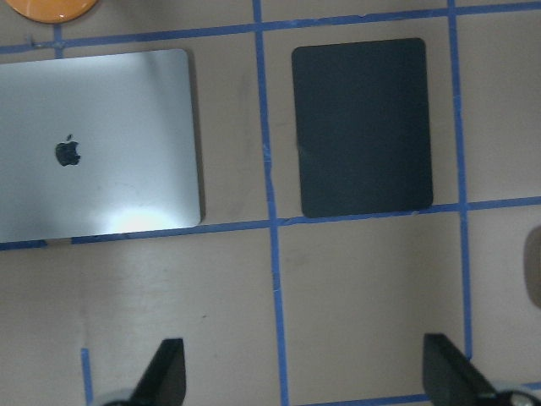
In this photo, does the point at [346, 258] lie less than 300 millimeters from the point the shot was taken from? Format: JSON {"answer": false}
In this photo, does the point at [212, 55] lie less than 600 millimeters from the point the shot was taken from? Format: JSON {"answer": true}
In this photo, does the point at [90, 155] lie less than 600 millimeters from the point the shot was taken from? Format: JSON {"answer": true}
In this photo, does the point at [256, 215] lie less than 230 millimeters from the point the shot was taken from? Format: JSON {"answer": false}
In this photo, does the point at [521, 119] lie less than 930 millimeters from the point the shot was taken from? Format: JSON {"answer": true}
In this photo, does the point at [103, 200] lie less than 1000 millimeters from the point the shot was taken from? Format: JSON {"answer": true}
